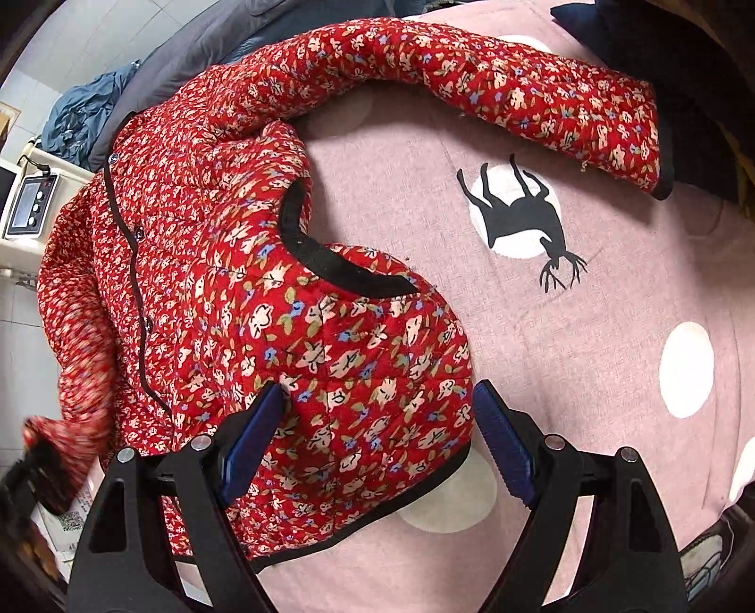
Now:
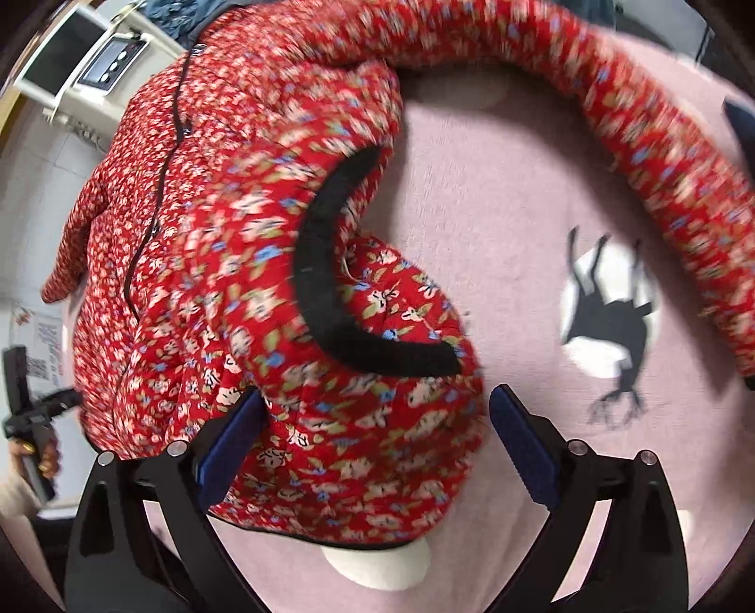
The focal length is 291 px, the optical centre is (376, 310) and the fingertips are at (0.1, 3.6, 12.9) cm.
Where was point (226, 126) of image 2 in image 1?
[175, 217]
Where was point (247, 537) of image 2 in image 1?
[337, 549]
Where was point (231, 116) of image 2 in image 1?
[176, 208]
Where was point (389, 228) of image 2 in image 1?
[331, 235]
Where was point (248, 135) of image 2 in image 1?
[196, 217]
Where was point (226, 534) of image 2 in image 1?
[317, 561]
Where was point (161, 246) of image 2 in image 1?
[160, 334]
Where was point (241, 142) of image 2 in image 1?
[193, 225]
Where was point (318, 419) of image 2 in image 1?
[344, 356]
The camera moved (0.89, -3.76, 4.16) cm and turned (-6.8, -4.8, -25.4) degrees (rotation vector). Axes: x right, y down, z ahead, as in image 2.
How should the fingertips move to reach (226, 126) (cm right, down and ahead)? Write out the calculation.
Same point in image 1: (175, 217)
Lens distortion: noticeable, but triangulation still works here
Corrected for the turn = (175, 217) rotated by (6.8, 4.8, 25.4) degrees = (264, 109)
Shift in x = 264 − 226 = 38 px
Pixels from centre = 264 − 376 = -112 px
Depth = (focal length × move right − pixels from centre × move ahead) ÷ shift = (291 × 0.89 − (-112) × 4.16) ÷ 38 = (258.99 − (-465.92)) ÷ 38 = 724.91 ÷ 38 = 19.1 cm
Right of the camera ≈ -13.1 cm
Down from the camera ≈ -16.1 cm
From the fingertips = (right, down, depth) − fingertips = (-13.1, -16.1, 19.1) − (0.1, 3.6, 12.9) = (-13.2, -19.7, 6.2) cm
Between the fingers? no
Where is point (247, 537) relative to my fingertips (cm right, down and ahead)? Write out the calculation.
Same point in image 1: (337, 549)
Lens distortion: too large to triangulate
Estimated depth ≈ 16.3 cm
Right of the camera ≈ -10.4 cm
Down from the camera ≈ 18.5 cm
From the fingertips = (right, down, depth) − fingertips = (-10.4, 18.5, 16.3) − (0.1, 3.6, 12.9) = (-10.5, 14.9, 3.4) cm
Between the fingers? no
